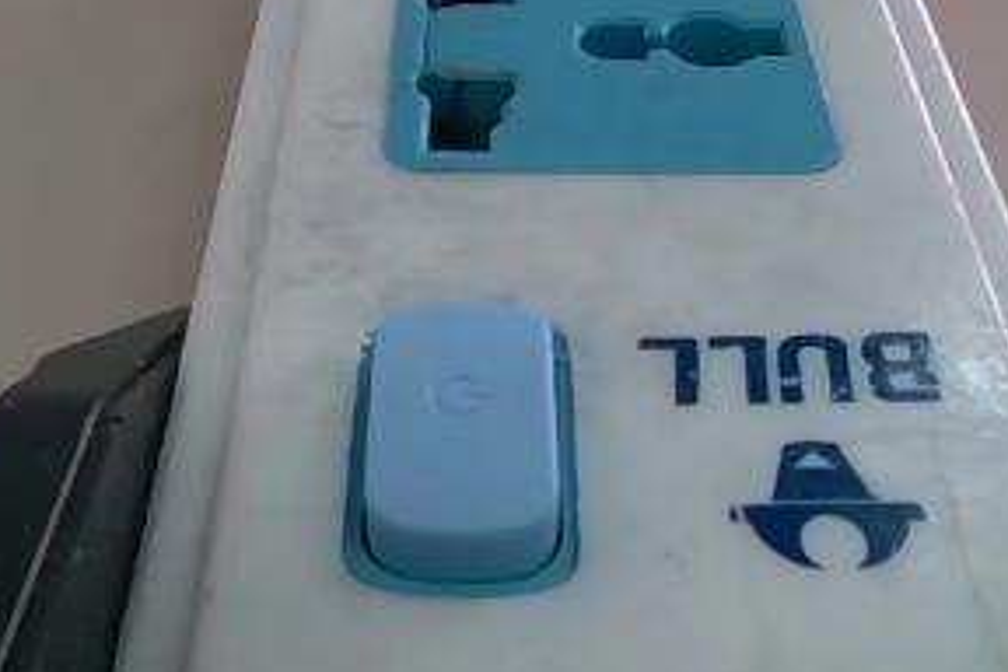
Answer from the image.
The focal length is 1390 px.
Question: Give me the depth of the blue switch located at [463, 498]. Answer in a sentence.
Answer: From the viewpoint of this photo, the blue switch located at [463, 498] is 7 cm away.

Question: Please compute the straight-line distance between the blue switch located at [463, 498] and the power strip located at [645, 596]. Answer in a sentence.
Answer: Going straight from the blue switch located at [463, 498] to the power strip located at [645, 596] covers 1 cm.

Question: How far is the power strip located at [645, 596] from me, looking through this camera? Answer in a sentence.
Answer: Relative to the camera, the power strip located at [645, 596] sits at a depth of 7 cm.

